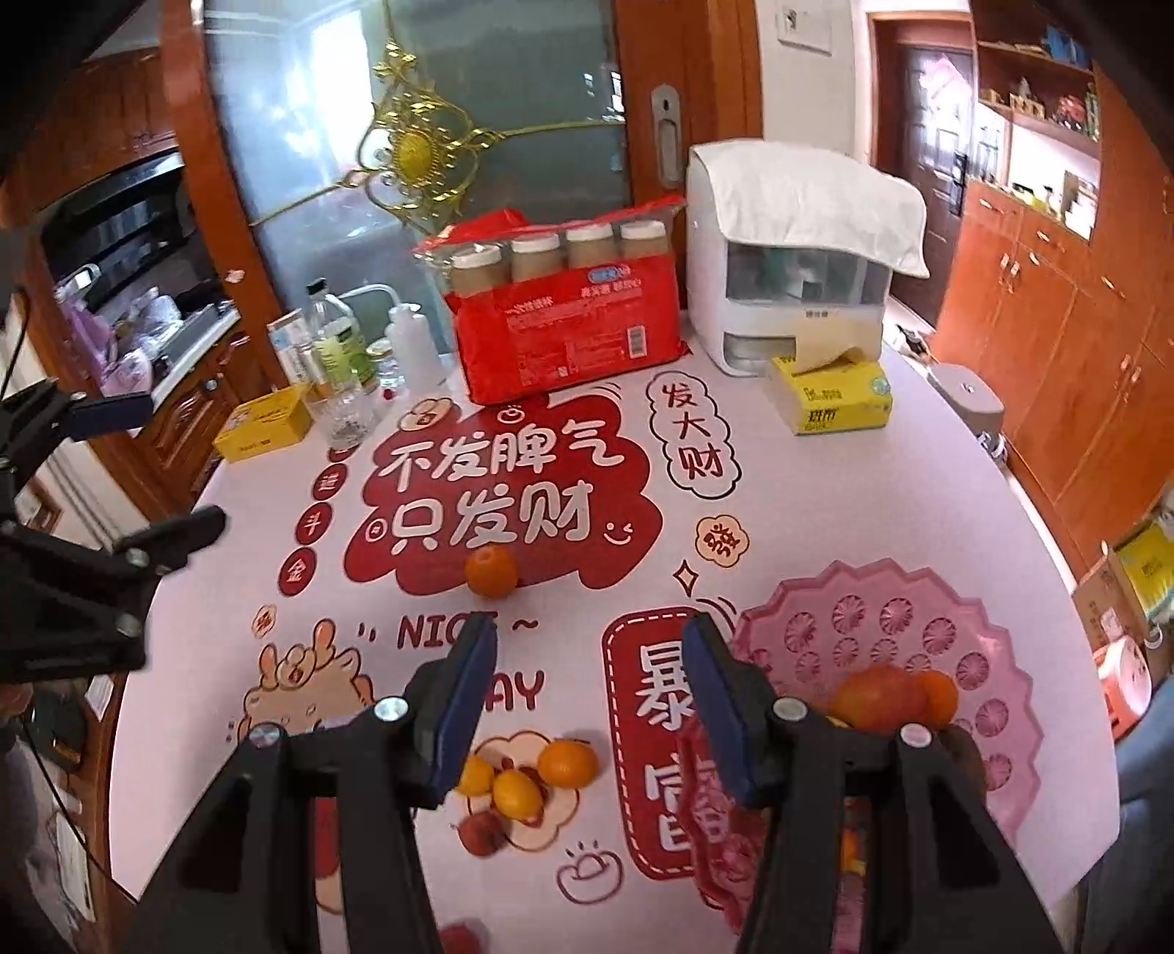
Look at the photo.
Input: Looking from the bottom of the picture upward, is the reddish fruit at <481, 834> seen earlier than the lone orange at <491, 569>?
Output: Yes.
Input: Swinging the camera to the left, is the red apple lost from view earlier or later than the middle of the current shot?
Output: Earlier.
Input: If fog creeps into the image from the top edge, which of the reddish fruit at <481, 834> or the lone orange at <491, 569> is swallowed first?
Output: The lone orange.
Input: If the red apple were pulled directly toward the reddish fruit at <481, 834>, would it move to the left or right in the image?
Output: Left.
